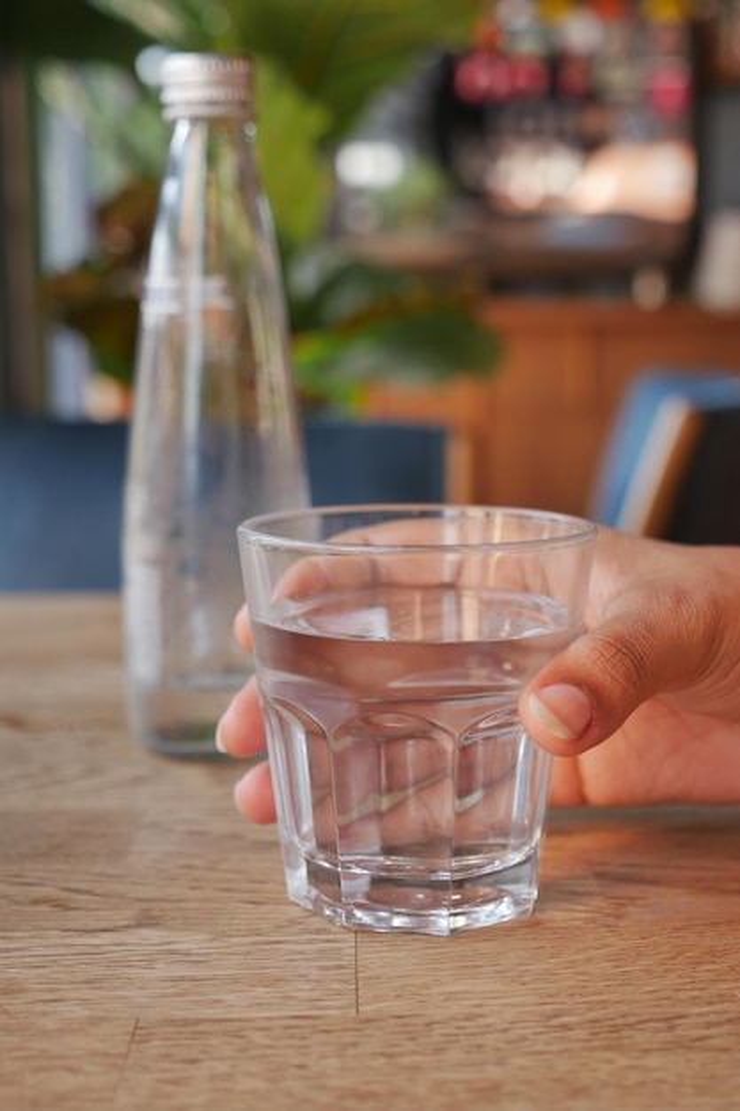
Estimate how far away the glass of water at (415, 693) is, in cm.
60.4
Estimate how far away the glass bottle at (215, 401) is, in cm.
76.4
